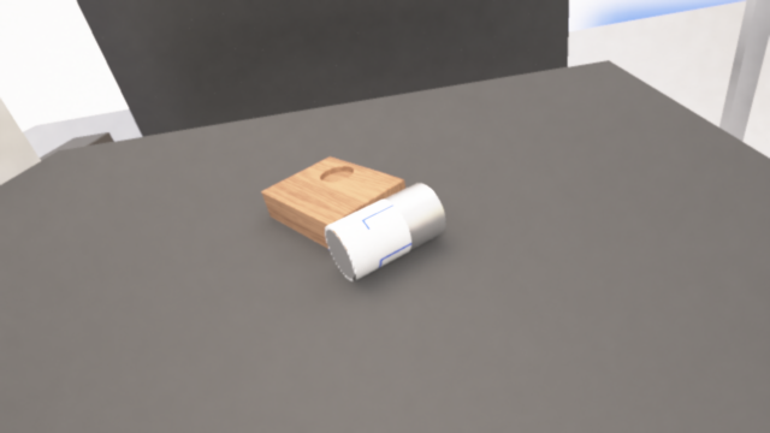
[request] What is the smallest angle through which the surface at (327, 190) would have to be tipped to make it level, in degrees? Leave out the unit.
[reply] 0
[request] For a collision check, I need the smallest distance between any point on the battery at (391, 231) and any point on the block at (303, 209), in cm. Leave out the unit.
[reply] 0.8
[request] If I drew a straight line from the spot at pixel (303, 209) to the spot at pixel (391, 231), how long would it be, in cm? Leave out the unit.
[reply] 7.2
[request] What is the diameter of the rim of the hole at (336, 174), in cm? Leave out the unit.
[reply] 2.5
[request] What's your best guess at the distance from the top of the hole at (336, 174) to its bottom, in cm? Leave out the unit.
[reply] 0.4
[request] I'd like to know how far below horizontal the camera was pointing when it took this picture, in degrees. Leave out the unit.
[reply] 31
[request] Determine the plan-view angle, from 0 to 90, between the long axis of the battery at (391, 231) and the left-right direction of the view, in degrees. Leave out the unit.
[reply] 33
